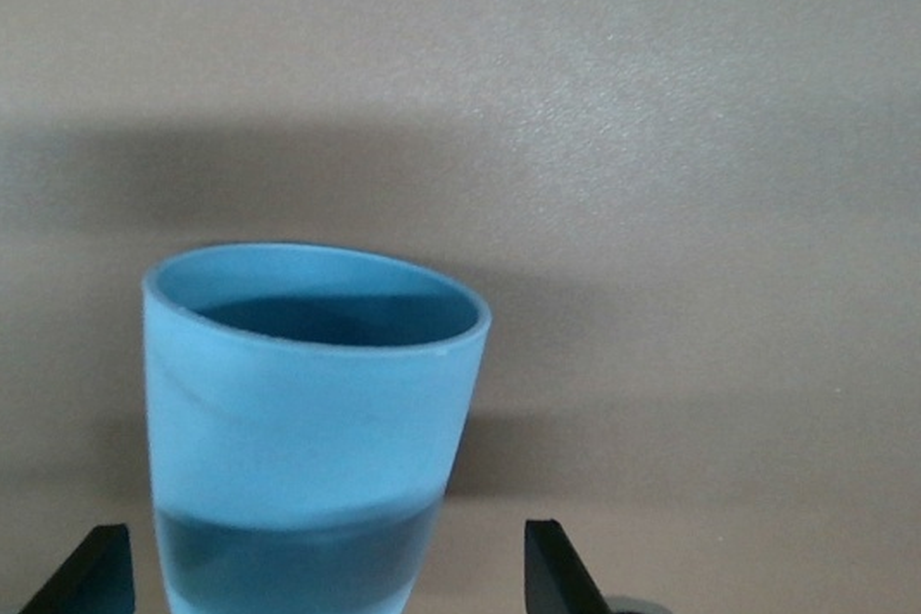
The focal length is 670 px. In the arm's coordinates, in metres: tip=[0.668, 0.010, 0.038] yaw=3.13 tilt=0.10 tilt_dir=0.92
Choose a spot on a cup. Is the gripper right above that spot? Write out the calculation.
Cup: at (309, 461)
Going straight down, the gripper lands at: (329, 533)
Gap right in the image: about 0.001 m
Gap up in the image: about 0.031 m
Image right, in the arm's axes = (cos(yaw), sin(yaw)) = (cos(3.13), sin(3.13)) = (-1.000, 0.012)
Image up, in the arm's axes = (-sin(yaw), cos(yaw)) = (-0.012, -1.000)
Move = gap right * image right + gap up * image up = 0.001 * (-1.000, 0.012) + 0.031 * (-0.012, -1.000) = (-0.001, -0.031) m
Goal = tip + move = (0.668, 0.010) + (-0.001, -0.031) = (0.667, -0.021) m
Length of the move = sqrt((-0.001)^2 + (-0.031)^2) = 0.031 m
Lined up (within 0.02 m)? 0.031 >= 0.02, so no
